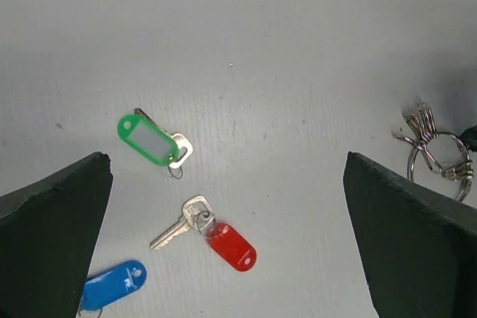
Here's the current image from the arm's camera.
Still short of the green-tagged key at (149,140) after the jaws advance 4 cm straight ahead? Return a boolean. True
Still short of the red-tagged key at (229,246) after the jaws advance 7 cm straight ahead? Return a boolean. False
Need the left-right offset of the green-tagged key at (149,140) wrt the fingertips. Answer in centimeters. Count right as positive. -5.8
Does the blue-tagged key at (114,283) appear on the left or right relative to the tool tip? left
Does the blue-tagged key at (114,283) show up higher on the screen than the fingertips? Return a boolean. False
